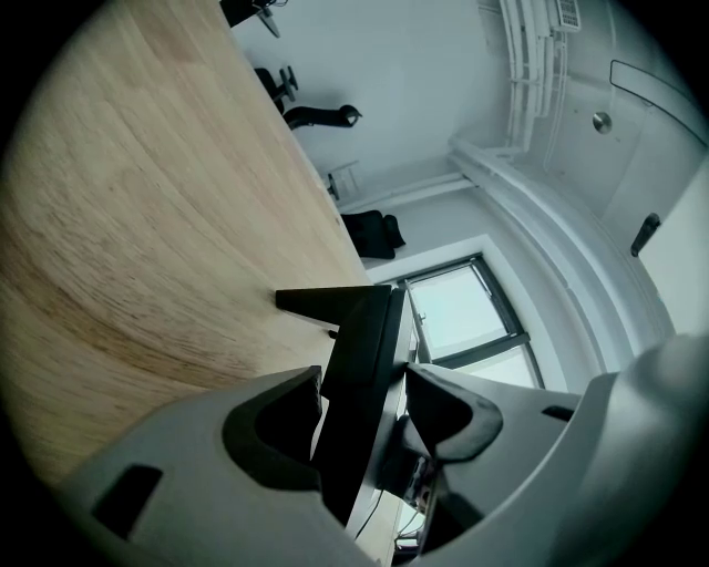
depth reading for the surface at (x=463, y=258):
1.59 meters
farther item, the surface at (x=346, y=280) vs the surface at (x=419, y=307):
The surface at (x=419, y=307)
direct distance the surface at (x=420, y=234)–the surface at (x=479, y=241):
0.59 meters
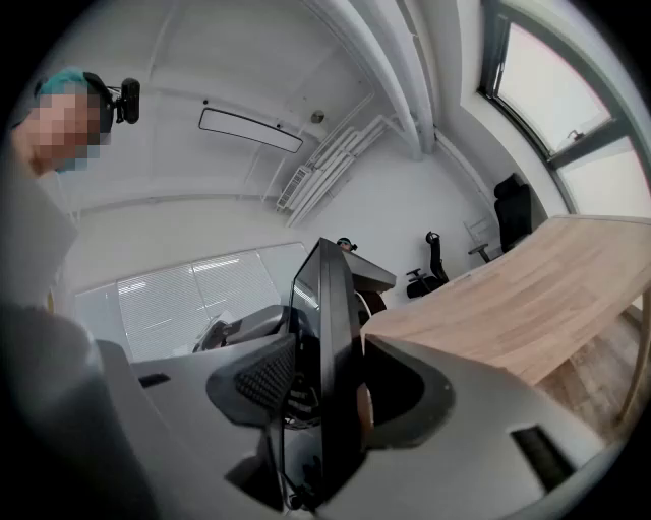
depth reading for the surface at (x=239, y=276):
2.20 meters
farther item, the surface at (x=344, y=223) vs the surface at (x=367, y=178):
The surface at (x=344, y=223)
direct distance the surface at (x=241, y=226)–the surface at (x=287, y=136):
1.76 meters
